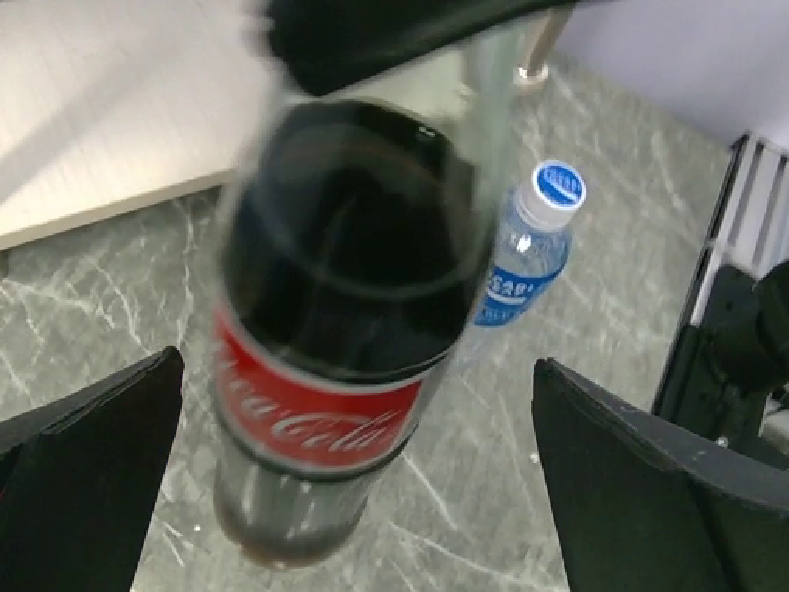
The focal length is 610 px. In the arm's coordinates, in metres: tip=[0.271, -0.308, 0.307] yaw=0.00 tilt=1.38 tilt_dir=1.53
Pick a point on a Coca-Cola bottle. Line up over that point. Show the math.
Coca-Cola bottle: at (359, 219)
Going straight down, the gripper lands at: (355, 369)
Error right in the picture ≈ -0.008 m
Error up in the picture ≈ 0.009 m
Picture right, in the arm's axes = (cos(yaw), sin(yaw)) = (cos(0.00), sin(0.00)) = (1.000, 0.000)
Picture up, in the arm's axes = (-sin(yaw), cos(yaw)) = (0.000, 1.000)
Move = error right × picture right + error up × picture up = -0.008 × (1.000, 0.000) + 0.009 × (0.000, 1.000) = (-0.008, 0.009) m
New position = tip + move = (0.271, -0.308) + (-0.008, 0.009) = (0.263, -0.299) m
Distance to move = √((-0.008)² + 0.009²) = 0.012 m
Already lined up (within 0.02 m)? 0.012 < 0.02, so yes
